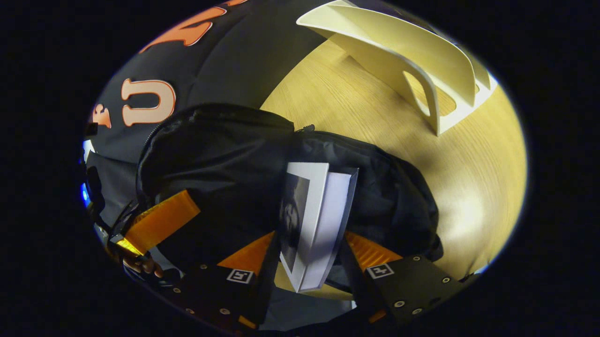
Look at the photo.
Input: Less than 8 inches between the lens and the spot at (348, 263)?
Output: yep
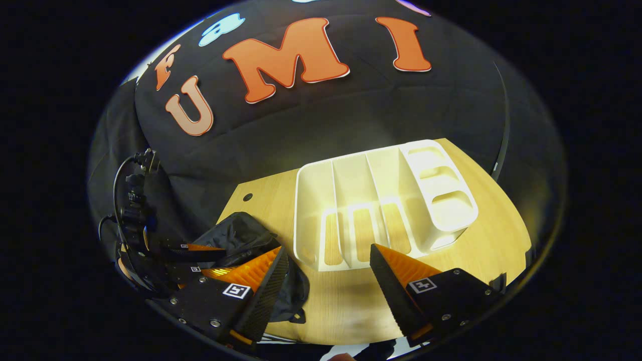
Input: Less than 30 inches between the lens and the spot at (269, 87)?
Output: yep
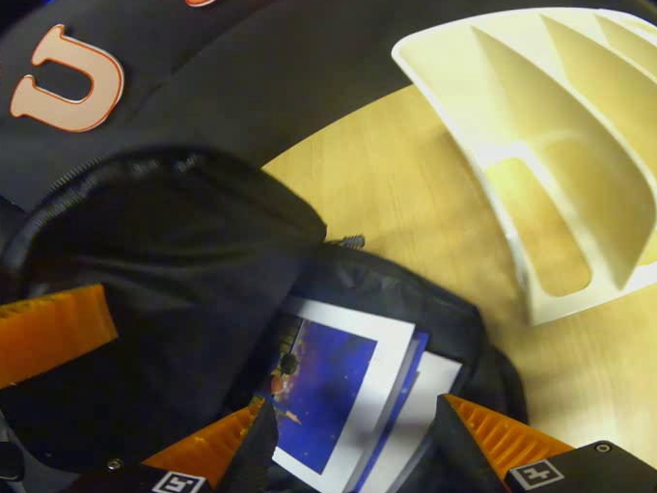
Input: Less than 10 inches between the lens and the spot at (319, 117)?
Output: nope
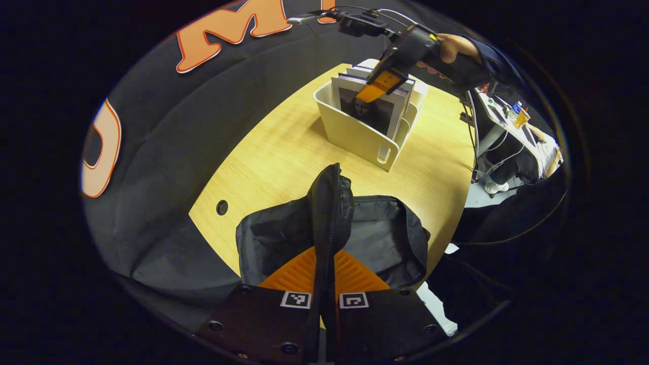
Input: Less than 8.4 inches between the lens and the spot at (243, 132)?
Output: nope
